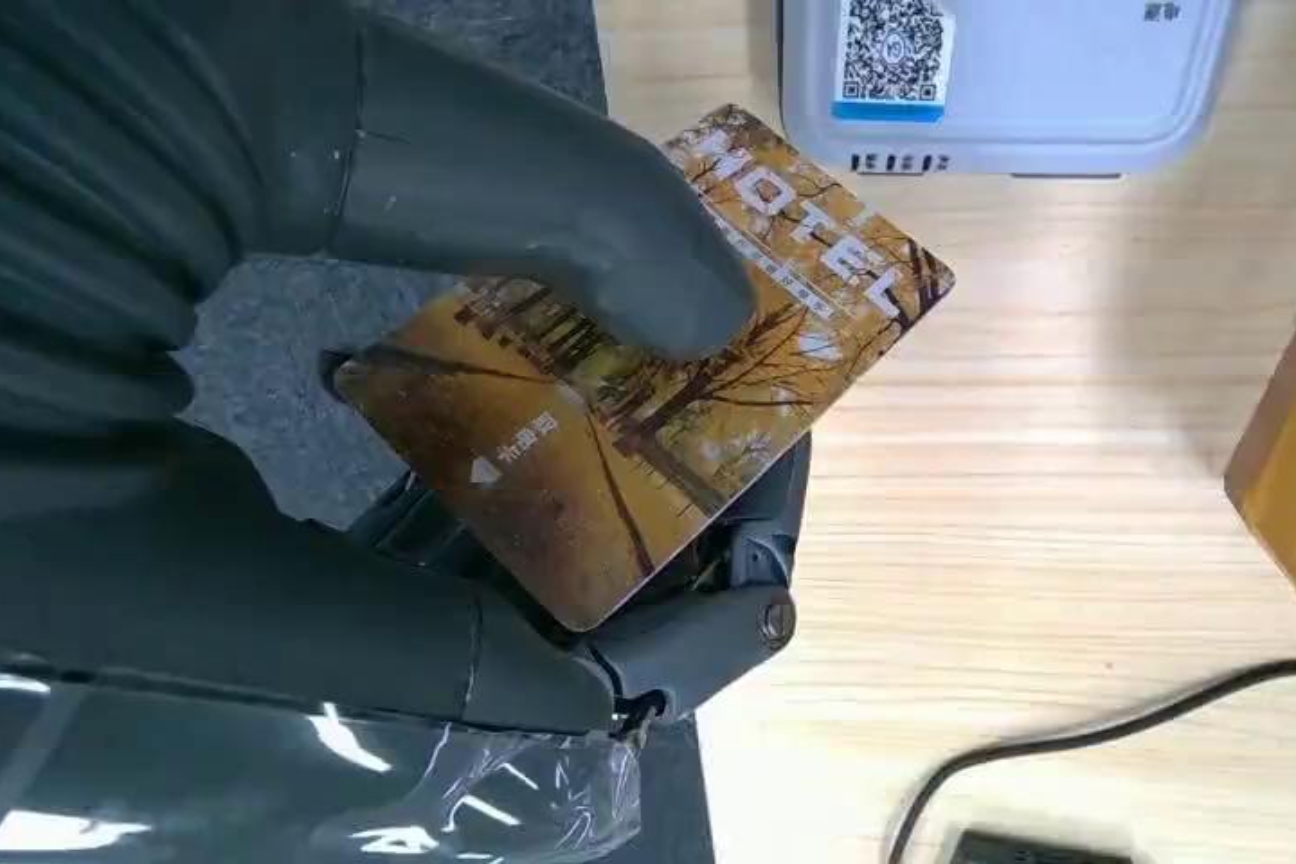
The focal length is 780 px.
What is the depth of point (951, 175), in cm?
19.1
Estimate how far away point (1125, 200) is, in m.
0.188
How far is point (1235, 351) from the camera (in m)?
0.203
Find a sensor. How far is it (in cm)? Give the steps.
Location: (1003, 78)
Opposite edges: (782, 89), (1215, 89)
Size in the image = 1215 - 782 = 433 px
Actual size ~ 8.8 cm
Distance from the camera = focal length * actual size / size in the image = 780 * 8.8 / 433 = 15.9 cm
